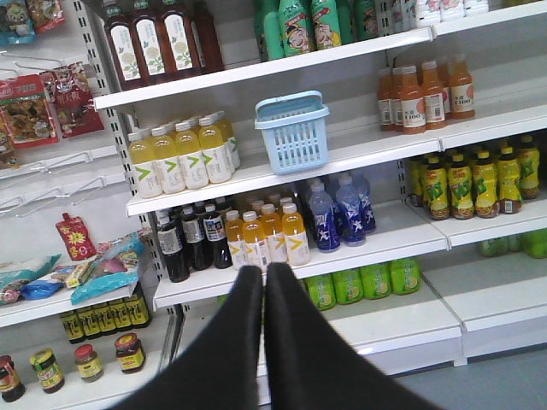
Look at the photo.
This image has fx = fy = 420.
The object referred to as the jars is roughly 0.12 m long.
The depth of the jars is 1.31 m.
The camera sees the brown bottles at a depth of 1.09 m.
